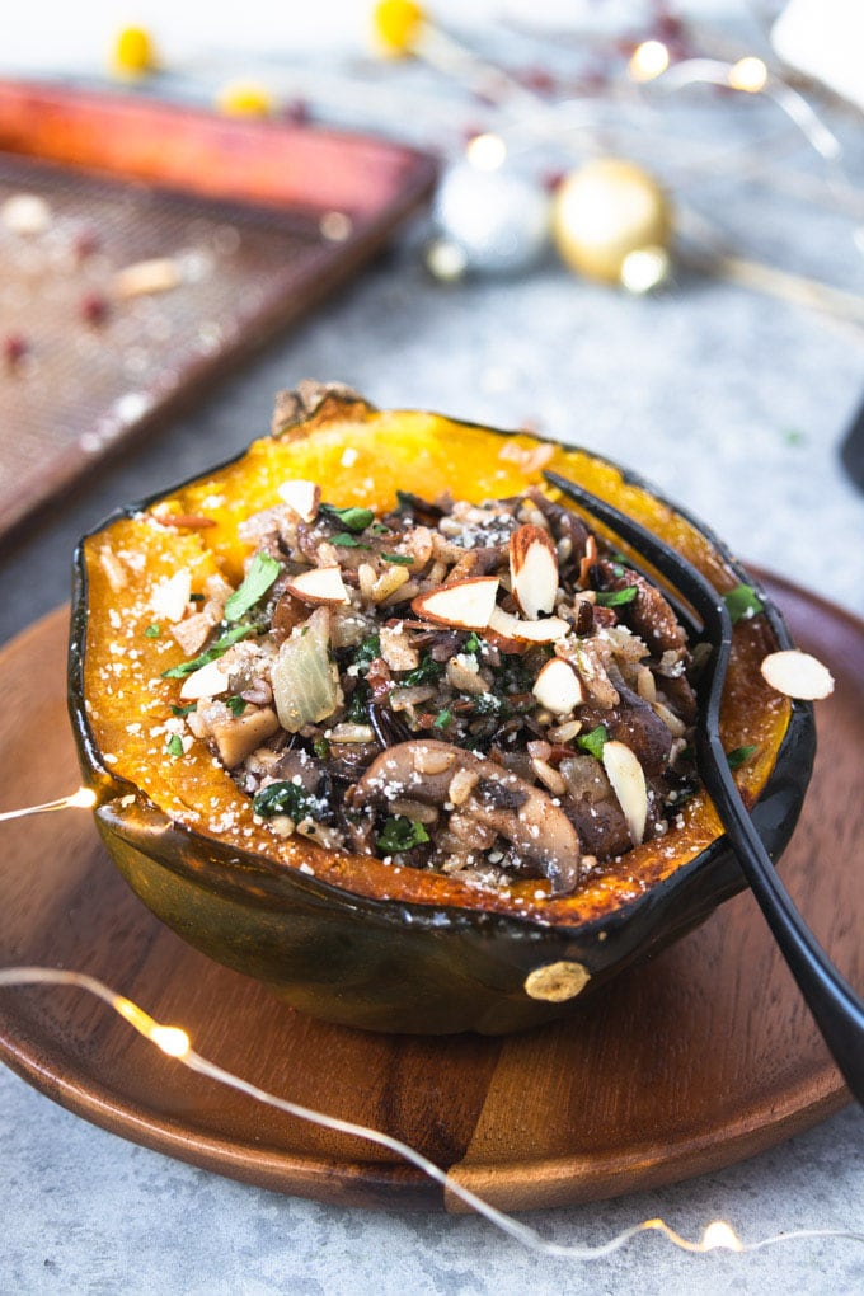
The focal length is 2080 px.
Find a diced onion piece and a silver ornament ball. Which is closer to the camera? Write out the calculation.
Diced onion piece: pixel (306, 674), depth ≈ 36.1 cm
Silver ornament ball: pixel (492, 217), depth ≈ 64.6 cm
Compare the depths: 36.1 < 64.6
Closer: diced onion piece
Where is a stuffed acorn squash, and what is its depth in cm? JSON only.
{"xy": [412, 721], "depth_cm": 36.0}
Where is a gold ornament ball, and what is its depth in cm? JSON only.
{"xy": [607, 217], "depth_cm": 62.9}
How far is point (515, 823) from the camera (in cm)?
34.6
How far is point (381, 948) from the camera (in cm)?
34.4
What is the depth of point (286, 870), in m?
0.340
